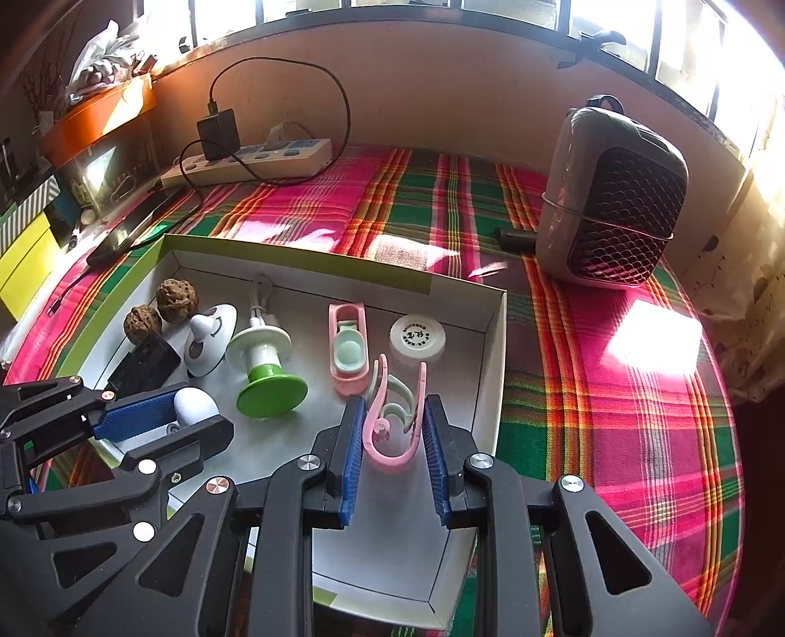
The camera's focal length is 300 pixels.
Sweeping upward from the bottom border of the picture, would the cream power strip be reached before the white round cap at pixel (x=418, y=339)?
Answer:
No
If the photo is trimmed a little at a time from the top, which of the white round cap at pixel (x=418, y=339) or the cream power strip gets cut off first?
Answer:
The cream power strip
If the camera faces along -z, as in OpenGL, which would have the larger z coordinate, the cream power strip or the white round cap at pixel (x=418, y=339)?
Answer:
The white round cap
